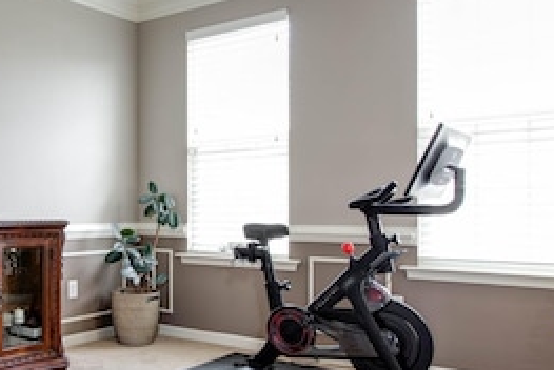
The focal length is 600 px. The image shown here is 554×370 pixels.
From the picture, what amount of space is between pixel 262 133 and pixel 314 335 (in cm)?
150

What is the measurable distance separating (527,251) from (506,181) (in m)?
0.38

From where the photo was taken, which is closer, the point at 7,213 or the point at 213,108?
the point at 7,213

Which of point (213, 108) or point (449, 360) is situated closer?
point (449, 360)

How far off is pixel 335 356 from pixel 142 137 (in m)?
2.32

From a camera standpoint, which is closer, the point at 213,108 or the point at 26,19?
the point at 26,19

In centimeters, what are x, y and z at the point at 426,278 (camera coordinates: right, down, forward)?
(81, 55, 372)

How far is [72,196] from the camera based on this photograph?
406cm

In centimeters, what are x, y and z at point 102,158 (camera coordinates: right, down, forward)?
(-131, -20, 433)

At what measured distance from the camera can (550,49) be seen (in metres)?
3.54

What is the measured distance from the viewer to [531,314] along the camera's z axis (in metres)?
3.49

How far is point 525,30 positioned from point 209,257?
2.31 meters

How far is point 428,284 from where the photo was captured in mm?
3731

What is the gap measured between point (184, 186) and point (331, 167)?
113cm

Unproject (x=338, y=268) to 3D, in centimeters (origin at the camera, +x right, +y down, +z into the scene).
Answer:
(34, 53, 390)

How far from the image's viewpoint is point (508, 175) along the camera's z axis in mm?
3583

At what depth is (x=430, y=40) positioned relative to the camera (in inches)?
150

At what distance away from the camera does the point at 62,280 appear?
363 cm

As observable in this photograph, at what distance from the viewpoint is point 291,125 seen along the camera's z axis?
411 centimetres

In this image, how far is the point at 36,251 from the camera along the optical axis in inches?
127

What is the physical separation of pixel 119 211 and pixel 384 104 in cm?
204
